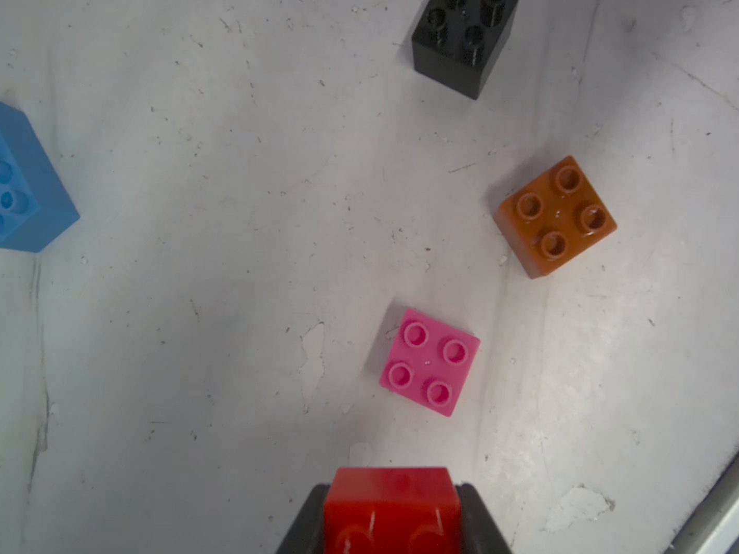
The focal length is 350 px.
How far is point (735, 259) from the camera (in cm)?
14.2
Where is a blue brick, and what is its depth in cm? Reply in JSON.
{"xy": [11, 189], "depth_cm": 15.9}
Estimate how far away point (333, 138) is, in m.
0.163
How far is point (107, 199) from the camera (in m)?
0.178
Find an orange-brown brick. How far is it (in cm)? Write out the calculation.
Pixel: (551, 219)
Endpoints: (529, 183), (576, 255)
Apparent size = √((576 - 529)² + (255 - 183)²) = 86 px
True size ≈ 3.1 cm
Distance from the camera = focal length × true size / apparent size = 350 × 3.1 / 86 = 12.6 cm
